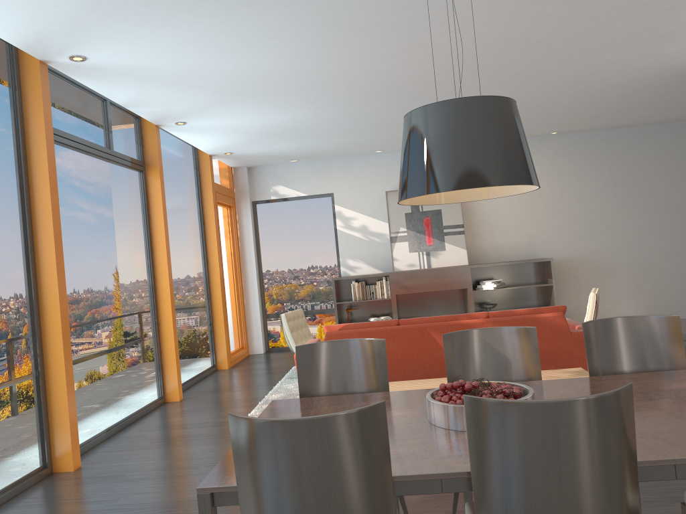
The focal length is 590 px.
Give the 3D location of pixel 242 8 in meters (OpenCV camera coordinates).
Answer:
(-0.67, -1.64, 3.99)

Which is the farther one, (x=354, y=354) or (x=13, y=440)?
(x=13, y=440)

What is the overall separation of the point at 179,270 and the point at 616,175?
22.9ft

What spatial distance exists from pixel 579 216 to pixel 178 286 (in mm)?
6367

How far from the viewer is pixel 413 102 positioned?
6814 millimetres

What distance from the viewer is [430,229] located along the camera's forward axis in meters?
9.58

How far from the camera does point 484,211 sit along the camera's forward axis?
32.0 ft

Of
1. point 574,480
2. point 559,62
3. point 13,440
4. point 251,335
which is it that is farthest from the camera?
point 251,335

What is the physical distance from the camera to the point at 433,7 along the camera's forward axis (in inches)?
168

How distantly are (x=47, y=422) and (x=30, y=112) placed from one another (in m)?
2.37

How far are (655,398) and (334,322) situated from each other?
777 centimetres

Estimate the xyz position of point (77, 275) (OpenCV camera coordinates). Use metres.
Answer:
(-2.31, 0.21, 5.17)

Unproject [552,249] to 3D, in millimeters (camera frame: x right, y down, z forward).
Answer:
(3404, -30, 9660)

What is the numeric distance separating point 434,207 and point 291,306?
2924 millimetres

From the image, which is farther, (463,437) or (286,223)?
(286,223)

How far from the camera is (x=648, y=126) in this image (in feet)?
31.3

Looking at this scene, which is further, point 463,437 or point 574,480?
point 463,437

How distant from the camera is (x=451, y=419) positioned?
7.35 feet

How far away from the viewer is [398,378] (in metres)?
5.12

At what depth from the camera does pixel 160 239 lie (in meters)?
6.73

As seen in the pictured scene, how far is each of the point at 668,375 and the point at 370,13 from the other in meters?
3.03

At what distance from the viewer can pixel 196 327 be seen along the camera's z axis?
8.05 meters

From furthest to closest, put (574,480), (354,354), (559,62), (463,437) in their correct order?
(559,62) → (354,354) → (463,437) → (574,480)
